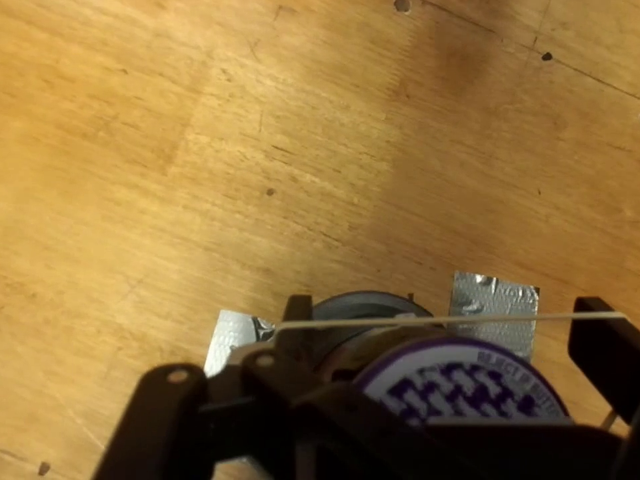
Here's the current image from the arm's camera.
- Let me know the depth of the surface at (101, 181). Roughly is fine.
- From the lens, the surface at (101, 181) is about 0.25 m away.
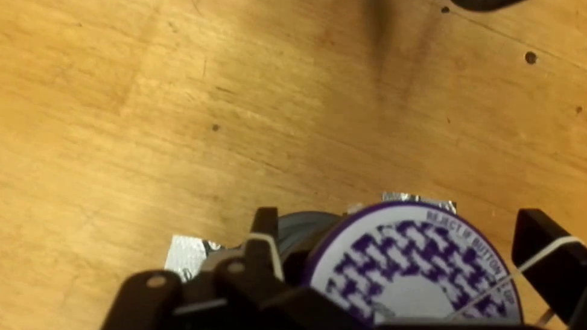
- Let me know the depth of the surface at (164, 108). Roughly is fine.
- From the lens, the surface at (164, 108) is about 0.26 m away.
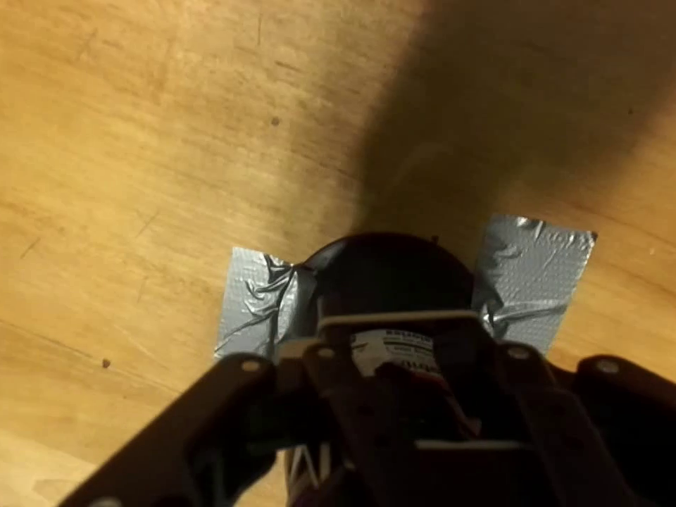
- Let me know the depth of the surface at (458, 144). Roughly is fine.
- From the lens, the surface at (458, 144) is about 0.23 m away.
